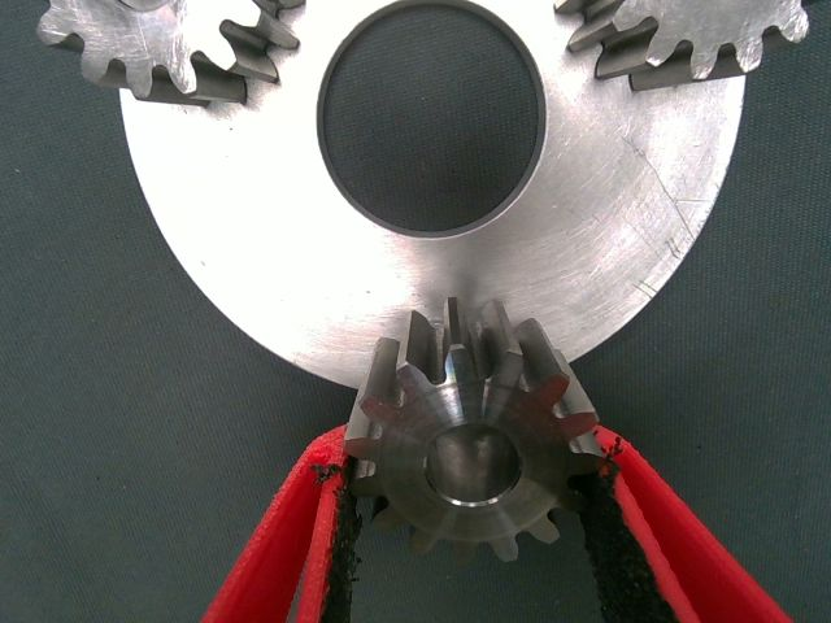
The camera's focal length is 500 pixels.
1. Before I do anything, I need to know how wide the smaller gear near [471, 444] is. I need it in meters. Tell me briefly.
Looks like 0.036 meters.
2. Please tell me the depth of the round metal plate as seen from the camera. I need it in meters. Answer in a sentence.
That's 0.121 meters.
3. Could you estimate how far the larger gear near [169, 51] is from the camera, in meters? Tell me briefly.
Estimated at 0.079 meters.
